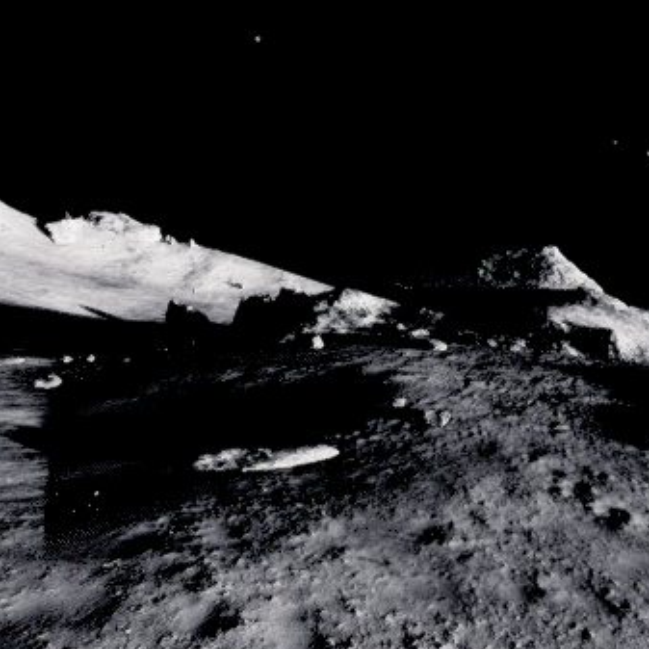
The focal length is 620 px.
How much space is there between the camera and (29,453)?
1278 centimetres

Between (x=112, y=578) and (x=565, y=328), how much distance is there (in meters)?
28.0

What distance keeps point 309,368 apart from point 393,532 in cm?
1342

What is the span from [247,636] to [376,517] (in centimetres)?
410

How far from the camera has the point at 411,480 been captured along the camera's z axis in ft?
38.6

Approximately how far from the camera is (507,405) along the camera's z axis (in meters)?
18.9

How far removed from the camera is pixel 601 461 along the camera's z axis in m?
14.4

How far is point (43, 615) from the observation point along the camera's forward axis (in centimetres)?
602

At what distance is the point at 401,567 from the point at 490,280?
41877mm

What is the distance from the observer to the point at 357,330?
32.0 metres

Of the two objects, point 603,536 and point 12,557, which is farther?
point 603,536

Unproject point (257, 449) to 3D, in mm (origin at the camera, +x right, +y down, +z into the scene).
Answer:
(-1287, 2604, 12602)

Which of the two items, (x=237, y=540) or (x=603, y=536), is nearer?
(x=237, y=540)

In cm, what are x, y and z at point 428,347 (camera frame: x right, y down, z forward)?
(484, 117, 2746)

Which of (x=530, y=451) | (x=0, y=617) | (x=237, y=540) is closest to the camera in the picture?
(x=0, y=617)

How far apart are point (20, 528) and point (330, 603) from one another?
4.10 m

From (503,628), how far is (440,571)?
4.73ft

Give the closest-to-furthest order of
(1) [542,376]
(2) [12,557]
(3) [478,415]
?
(2) [12,557] → (3) [478,415] → (1) [542,376]

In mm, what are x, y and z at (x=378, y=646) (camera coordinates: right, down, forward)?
(585, 3385, 6185)

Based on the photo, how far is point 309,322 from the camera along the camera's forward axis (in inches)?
1266

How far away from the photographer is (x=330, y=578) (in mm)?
7550

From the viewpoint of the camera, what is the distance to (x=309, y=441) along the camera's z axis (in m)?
14.0

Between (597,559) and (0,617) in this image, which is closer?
(0,617)
